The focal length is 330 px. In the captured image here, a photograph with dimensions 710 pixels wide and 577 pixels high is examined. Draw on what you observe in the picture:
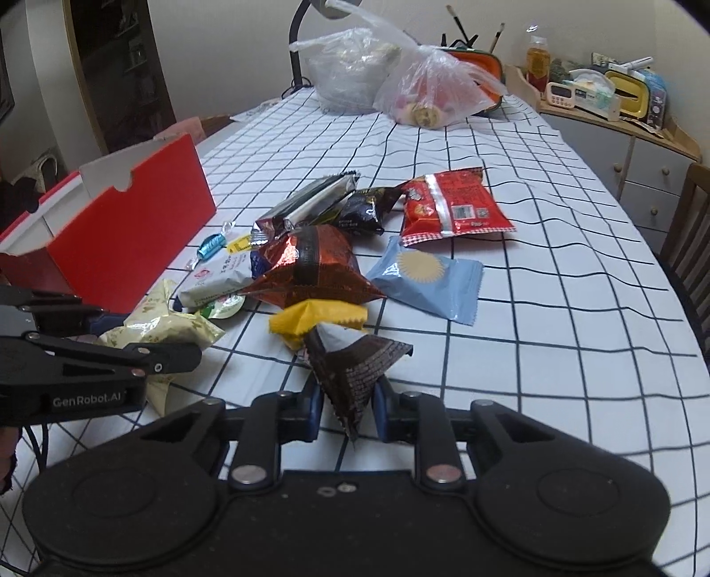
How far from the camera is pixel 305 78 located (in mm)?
856

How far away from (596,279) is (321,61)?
69.4cm

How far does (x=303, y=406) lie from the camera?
0.10 metres

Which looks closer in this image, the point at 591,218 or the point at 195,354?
the point at 195,354

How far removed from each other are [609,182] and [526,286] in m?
0.75

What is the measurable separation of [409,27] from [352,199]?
88.8cm

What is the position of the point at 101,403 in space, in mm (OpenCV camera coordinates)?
(-100, 41, 102)

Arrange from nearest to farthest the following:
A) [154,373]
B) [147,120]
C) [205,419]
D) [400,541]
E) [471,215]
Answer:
[400,541], [205,419], [154,373], [471,215], [147,120]

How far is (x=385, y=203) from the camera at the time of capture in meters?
0.29

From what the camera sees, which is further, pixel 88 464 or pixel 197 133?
pixel 197 133

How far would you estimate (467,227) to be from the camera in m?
0.27

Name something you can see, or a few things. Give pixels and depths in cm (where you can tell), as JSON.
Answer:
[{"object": "red packet", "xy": [452, 208], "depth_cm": 27.2}, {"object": "dark brown packet", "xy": [350, 368], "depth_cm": 12.6}, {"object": "light blue packet", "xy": [426, 280], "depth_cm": 22.5}, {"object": "bright yellow packet", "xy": [320, 320]}, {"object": "shiny copper bag", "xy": [310, 266], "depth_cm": 20.0}, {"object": "small black packet", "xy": [364, 213], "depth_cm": 27.7}]

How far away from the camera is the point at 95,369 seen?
10.7cm

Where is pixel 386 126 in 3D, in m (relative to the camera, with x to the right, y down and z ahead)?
(0.066, -0.305, 0.516)

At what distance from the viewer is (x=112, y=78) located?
2078mm

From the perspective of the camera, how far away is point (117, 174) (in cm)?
36.3

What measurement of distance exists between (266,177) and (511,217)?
0.32 metres

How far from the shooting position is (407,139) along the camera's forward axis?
468 mm
